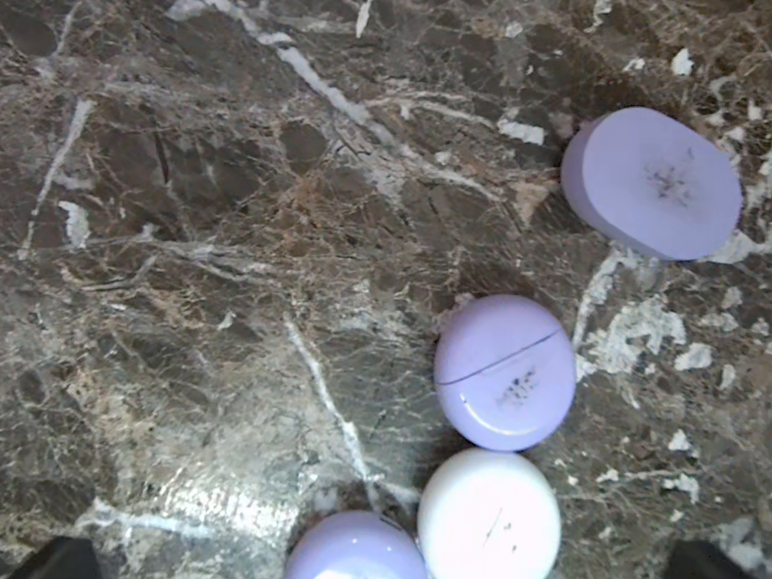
Input: Set the gripper width for the lilac case seen at [502, 359]: how wide is it (cm)?
Output: I'd estimate 4.8 cm.
Input: What's the range from the camera to the lilac case seen at [502, 359] (cm)?
Output: 20.0 cm, roughly.
